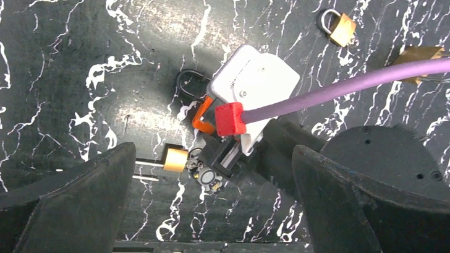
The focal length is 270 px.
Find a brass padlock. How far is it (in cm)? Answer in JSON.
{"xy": [340, 32], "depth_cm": 36.6}
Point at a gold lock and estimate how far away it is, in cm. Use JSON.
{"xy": [415, 53], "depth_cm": 42.0}
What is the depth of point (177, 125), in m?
0.332
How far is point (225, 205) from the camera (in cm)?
39.3
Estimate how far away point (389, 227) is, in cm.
6.6
